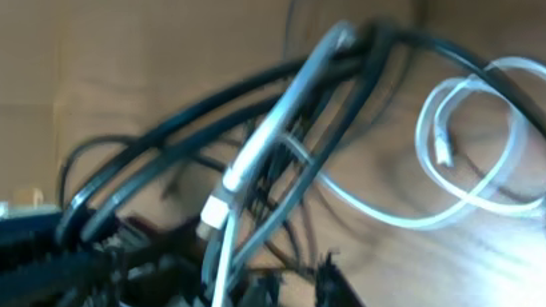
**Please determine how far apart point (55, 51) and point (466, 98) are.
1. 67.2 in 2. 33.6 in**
2

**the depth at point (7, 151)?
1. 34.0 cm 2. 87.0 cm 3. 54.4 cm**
2

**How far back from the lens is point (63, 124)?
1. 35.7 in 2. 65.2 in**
1

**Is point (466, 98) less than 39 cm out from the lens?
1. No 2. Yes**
2

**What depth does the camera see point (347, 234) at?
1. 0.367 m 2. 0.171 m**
1

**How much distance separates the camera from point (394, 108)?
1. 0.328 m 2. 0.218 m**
1

